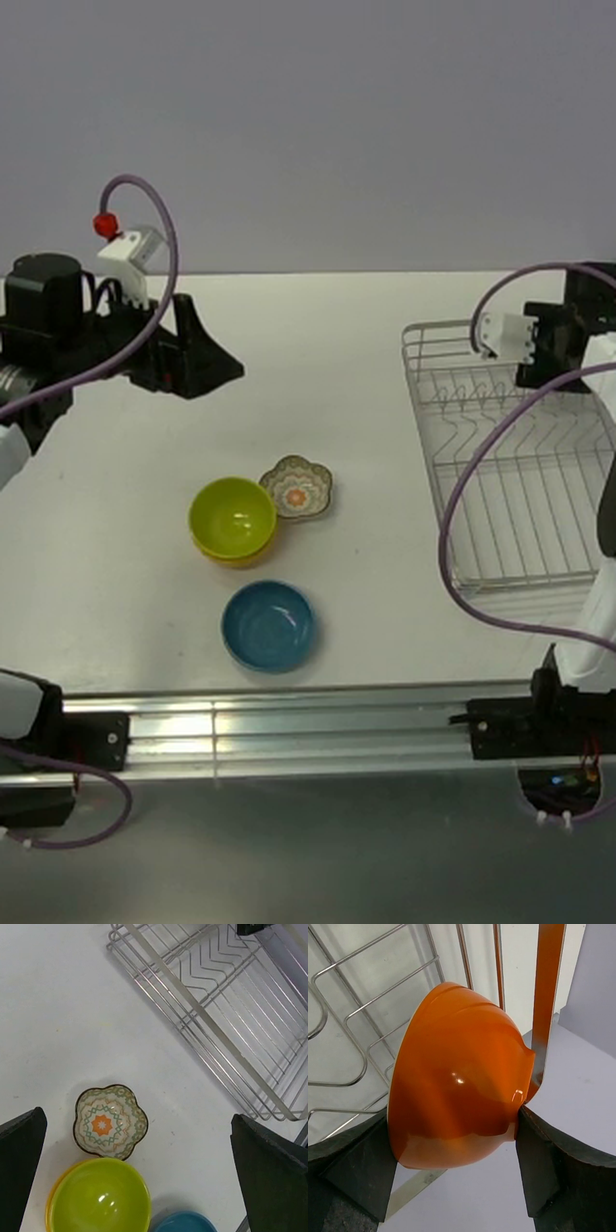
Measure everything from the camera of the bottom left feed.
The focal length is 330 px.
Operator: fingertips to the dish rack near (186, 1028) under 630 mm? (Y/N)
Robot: Y
